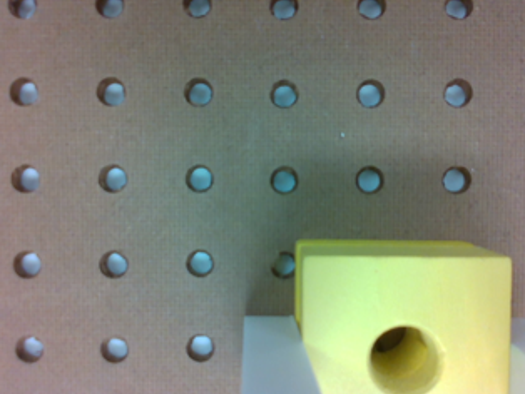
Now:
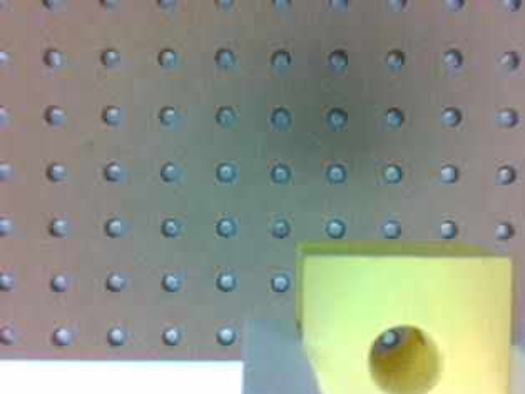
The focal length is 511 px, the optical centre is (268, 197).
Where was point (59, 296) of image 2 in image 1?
out of view
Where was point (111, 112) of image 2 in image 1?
[25, 88]
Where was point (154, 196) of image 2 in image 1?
[90, 214]
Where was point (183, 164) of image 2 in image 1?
[134, 166]
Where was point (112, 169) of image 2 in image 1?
[26, 173]
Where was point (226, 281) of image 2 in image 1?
[201, 345]
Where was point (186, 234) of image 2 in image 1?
[138, 274]
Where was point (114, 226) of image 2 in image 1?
[28, 261]
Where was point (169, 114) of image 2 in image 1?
[113, 89]
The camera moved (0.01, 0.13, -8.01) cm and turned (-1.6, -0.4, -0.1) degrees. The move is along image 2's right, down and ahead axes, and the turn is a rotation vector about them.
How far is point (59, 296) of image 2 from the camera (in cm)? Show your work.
In image 1: out of view, so can't triangulate
Depth by eye ≈ 23.6 cm
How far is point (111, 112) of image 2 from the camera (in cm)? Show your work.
In image 1: (25, 88)
Lens distortion: small
Corrected for the turn = (25, 88) rotated by (1.6, 0.4, 0.1) degrees = (28, 73)
Disparity in x = 28 - 111 = -83 px
Pixels from centre = 28 - 268 = -240 px
Depth = (focal length · move right - pixels from centre · move ahead) / disparity = (511 · 0.01 - (-240) · (-8.01)) / (-83) = (5.11 - 1922.4) / (-83) = -1917.29 / (-83) = 23.1 cm
